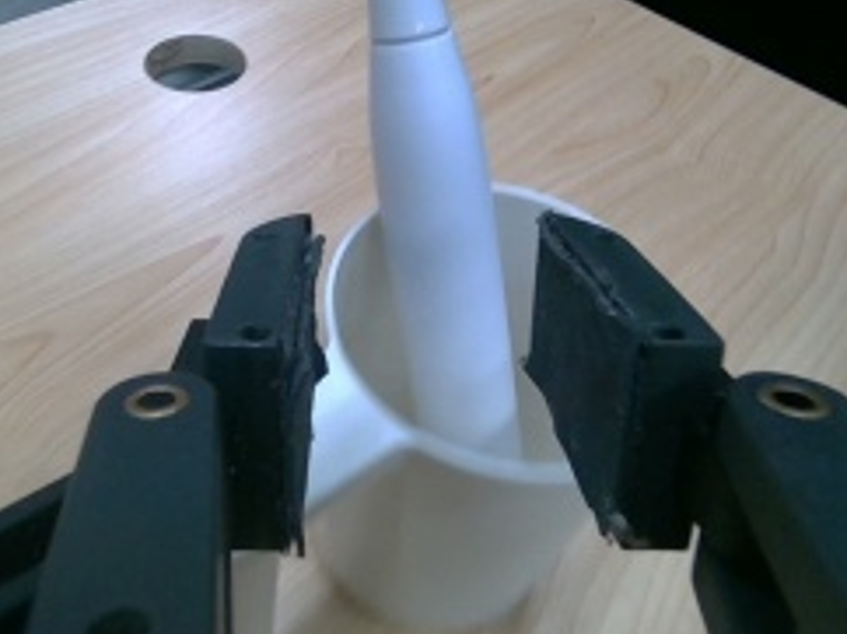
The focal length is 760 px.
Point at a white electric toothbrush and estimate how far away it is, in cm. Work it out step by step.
Position in the image: (435, 211)
Endpoints: (374, 142), (478, 129)
Apparent span = sqrt((478 - 374)**2 + (142 - 129)**2) = 105 px
True span ~ 2.0 cm
Distance from the camera = focal length * true span / apparent span = 760 * 2.0 / 105 = 14.5 cm
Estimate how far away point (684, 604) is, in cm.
21.3
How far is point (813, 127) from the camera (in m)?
0.381
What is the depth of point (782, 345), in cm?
28.1
